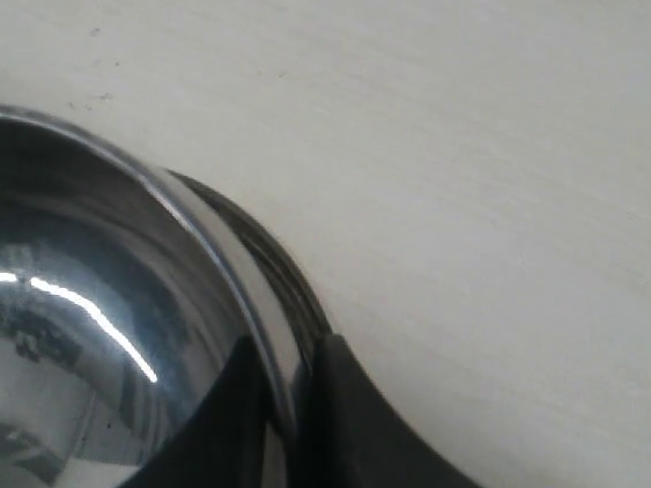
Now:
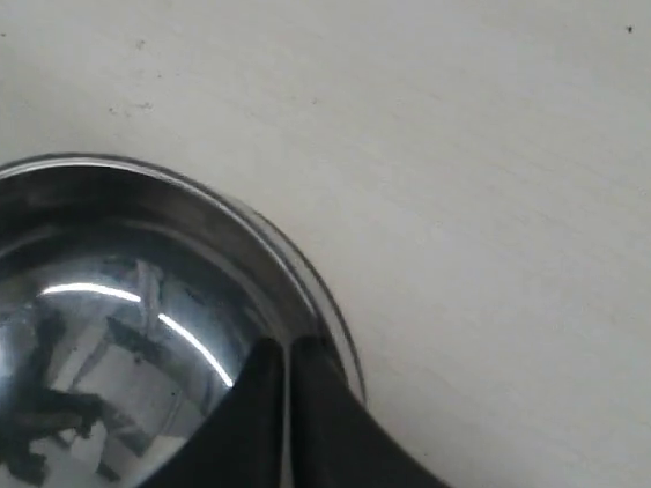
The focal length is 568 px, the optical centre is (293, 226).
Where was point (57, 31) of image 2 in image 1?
[9, 27]
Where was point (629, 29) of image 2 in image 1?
out of view
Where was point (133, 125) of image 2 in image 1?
[94, 118]
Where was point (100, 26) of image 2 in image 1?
[53, 17]
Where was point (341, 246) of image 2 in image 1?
[319, 226]
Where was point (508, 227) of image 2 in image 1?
[493, 191]
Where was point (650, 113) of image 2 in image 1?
[636, 57]
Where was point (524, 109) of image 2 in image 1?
[501, 64]
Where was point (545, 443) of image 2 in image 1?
[549, 418]
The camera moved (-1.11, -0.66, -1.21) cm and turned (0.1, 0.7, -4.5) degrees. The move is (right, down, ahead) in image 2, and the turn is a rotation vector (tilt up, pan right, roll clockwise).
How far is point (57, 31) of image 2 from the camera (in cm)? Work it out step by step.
In image 1: (9, 27)
Lens distortion: small
Without the rotation = (9, 27) rotated by (-0.1, -0.7, 4.5) degrees = (17, 5)
Parallax in x = 17 - 57 = -40 px
Pixels from centre = 17 - 293 = -276 px
Depth = (focal length * move right - pixels from centre * move ahead) / parallax = (568 * (-1.11) - (-276) * (-1.21)) / (-40) = (-630.48 - 333.96) / (-40) = -964.44 / (-40) = 24.1 cm
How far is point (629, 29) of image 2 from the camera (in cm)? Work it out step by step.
In image 1: out of view, so can't triangulate
Estimated depth ≈ 20.7 cm
